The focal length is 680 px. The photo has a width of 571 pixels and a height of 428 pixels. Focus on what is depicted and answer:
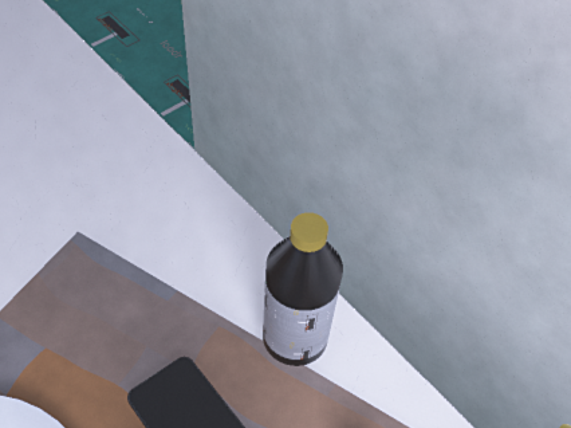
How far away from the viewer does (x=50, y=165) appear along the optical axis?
0.83m

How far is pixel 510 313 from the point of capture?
3.378 feet

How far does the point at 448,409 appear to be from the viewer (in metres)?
0.66

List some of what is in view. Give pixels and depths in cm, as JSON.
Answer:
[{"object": "bottle", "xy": [300, 293], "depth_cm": 57.2}]

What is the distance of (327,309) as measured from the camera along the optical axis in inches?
23.77

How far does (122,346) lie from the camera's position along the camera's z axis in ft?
2.23

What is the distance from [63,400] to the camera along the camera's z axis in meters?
0.64
